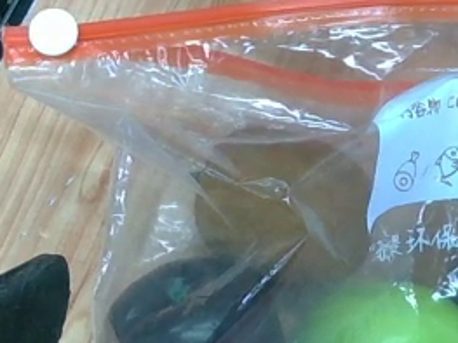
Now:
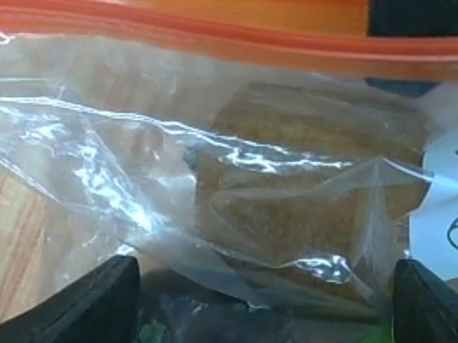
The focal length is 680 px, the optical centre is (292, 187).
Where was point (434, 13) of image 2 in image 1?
moved
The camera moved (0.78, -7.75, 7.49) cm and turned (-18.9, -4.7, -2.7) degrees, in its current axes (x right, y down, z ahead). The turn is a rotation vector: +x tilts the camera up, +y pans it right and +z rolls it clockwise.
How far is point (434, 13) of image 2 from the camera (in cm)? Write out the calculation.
Match in image 1: it moved, so can't triangulate
Depth by eye ≈ 11.8 cm
